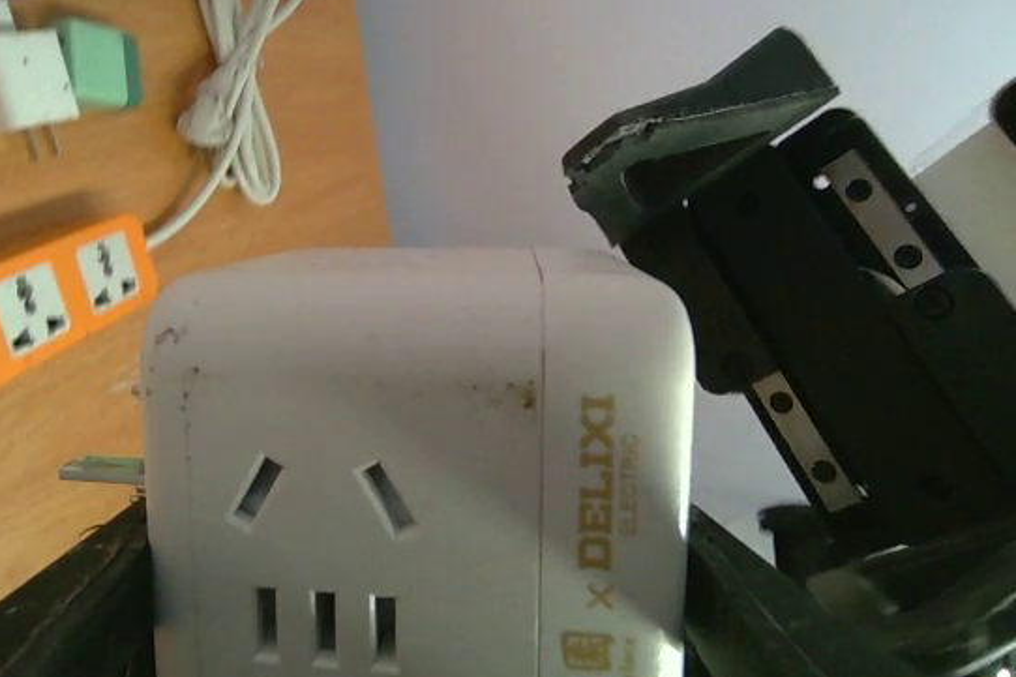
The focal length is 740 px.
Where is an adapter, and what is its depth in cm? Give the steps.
Location: (418, 454)
Opposite edges: (147, 492), (687, 492)
Size in pixels = 687 - 147 = 540 px
Real size ≈ 5.4 cm
Depth = focal length * real size / size in pixels = 740 * 5.4 / 540 = 7.4 cm
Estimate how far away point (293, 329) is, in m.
0.07
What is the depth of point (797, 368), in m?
0.19
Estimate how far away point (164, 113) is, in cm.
45.4
